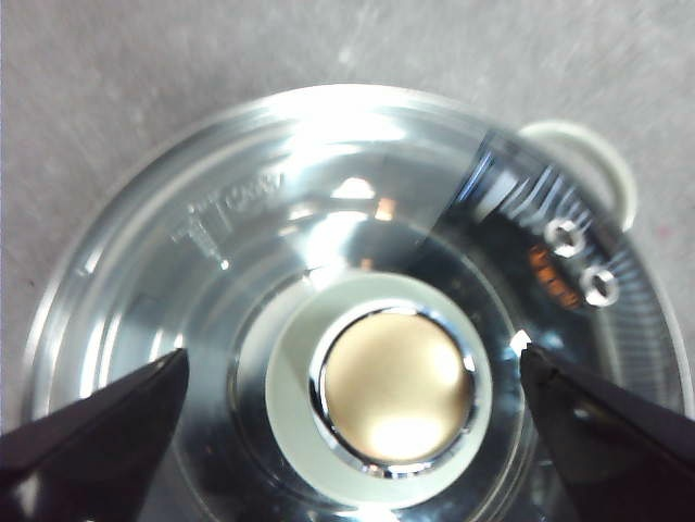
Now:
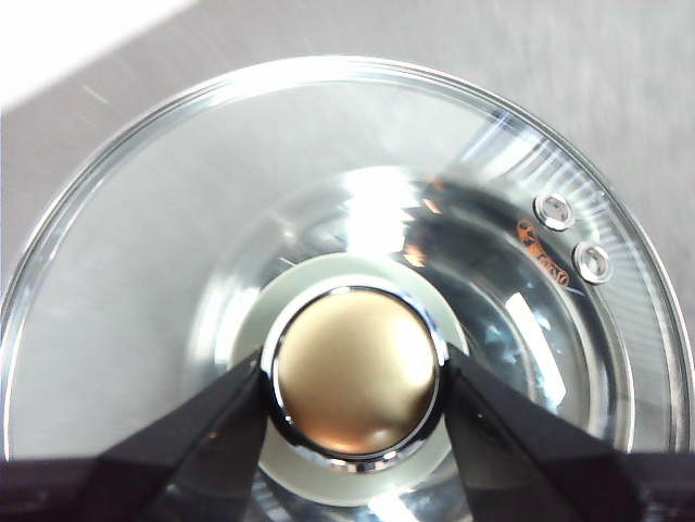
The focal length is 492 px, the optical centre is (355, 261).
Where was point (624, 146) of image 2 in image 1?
[630, 69]
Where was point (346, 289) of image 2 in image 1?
moved
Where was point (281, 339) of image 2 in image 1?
moved
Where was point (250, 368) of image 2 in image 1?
on the gripper
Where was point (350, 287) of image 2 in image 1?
moved
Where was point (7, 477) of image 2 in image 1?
on the gripper
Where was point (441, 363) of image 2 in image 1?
moved
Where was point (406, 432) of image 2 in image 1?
moved
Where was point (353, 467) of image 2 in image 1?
moved
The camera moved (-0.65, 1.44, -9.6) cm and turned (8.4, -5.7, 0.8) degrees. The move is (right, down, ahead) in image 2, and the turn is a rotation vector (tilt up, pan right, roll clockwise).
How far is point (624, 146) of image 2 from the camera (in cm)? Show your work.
Match in image 1: (630, 69)
Lens distortion: small
With the camera's turn undone = (630, 69) rotated by (-8.4, 5.7, -0.8) degrees = (681, 135)
Parallax in x = 681 - 624 = 57 px
Pixels from centre = 681 - 355 = 326 px
Depth = (focal length * move right - pixels from centre * move ahead) / parallax = (492 * (-0.65) - 326 * (-9.6)) / 57 = (-319.8 - (-3129.6)) / 57 = 2809.8 / 57 = 49.3 cm
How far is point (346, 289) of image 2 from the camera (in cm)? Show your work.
Match in image 1: it moved, so can't triangulate
Depth by eye ~ 11.4 cm
